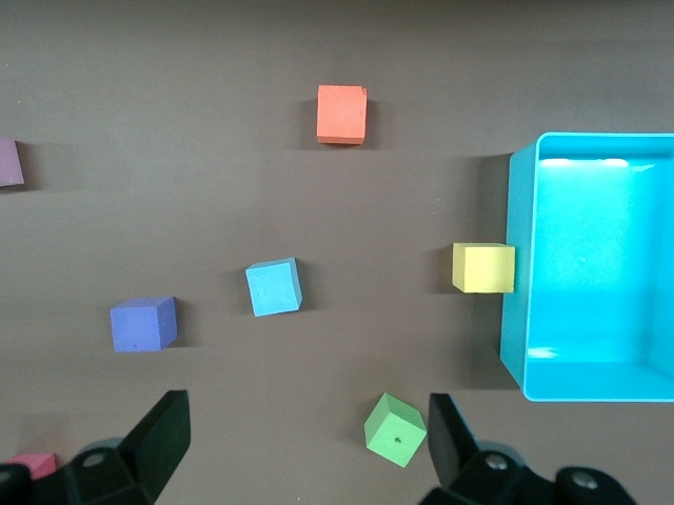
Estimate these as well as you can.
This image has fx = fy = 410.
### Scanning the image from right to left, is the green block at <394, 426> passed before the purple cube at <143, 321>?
yes

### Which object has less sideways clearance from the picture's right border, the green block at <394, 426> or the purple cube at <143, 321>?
the green block

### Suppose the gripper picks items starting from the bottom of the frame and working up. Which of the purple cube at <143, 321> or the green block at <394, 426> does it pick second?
the purple cube

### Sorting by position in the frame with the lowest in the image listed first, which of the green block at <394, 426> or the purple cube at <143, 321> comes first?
the green block

